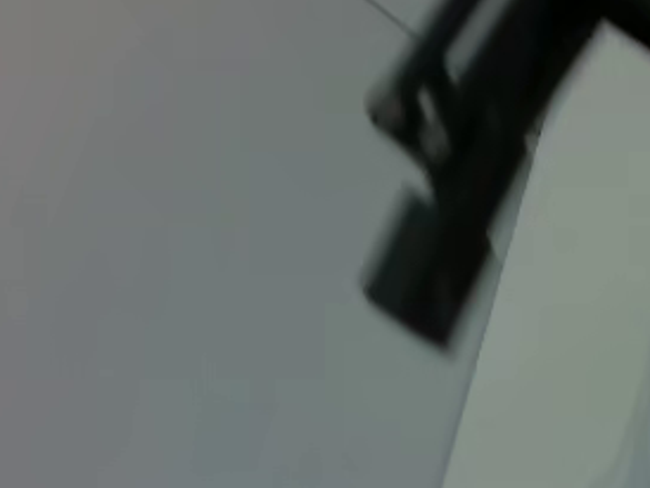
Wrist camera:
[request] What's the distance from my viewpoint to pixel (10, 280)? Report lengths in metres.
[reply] About 0.502 metres
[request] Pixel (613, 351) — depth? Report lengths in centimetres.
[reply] About 53.7 centimetres
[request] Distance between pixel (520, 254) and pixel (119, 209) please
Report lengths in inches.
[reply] About 8.1 inches
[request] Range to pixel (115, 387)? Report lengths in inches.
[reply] About 19.9 inches
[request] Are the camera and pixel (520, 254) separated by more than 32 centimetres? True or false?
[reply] True
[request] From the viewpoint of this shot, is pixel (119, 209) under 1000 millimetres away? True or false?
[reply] True
